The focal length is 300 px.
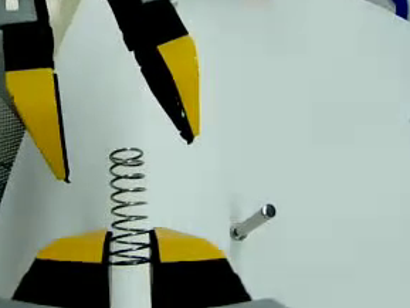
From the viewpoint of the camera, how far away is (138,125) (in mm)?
297

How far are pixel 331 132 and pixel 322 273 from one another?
18.4 centimetres

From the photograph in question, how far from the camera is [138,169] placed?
273mm

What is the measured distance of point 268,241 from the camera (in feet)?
0.901

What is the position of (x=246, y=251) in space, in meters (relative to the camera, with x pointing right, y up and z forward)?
(0.040, -0.089, 0.263)

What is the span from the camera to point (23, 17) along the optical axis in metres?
0.098

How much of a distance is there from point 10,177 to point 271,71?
35.0 cm

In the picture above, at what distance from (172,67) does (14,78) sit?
0.070 metres

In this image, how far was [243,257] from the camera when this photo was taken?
26.0 cm

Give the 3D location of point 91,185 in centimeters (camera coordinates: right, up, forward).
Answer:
(-9.8, -3.0, 25.0)

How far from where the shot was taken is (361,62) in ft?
1.663

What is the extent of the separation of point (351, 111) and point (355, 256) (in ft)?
0.715

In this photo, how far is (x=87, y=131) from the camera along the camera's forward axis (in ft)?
0.902

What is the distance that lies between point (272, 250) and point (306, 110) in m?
0.196

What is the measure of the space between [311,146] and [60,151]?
12.05 inches

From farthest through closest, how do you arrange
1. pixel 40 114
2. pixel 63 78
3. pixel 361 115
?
pixel 361 115
pixel 63 78
pixel 40 114

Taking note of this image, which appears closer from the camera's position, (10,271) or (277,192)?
(10,271)

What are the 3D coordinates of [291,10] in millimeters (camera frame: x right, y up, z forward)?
(186, 270, 534)

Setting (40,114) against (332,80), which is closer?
(40,114)

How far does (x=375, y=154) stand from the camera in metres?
0.384

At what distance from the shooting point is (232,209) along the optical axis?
0.281 metres

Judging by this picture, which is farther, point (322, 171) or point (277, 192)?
point (322, 171)

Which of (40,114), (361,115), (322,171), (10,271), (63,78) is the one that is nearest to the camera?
(40,114)
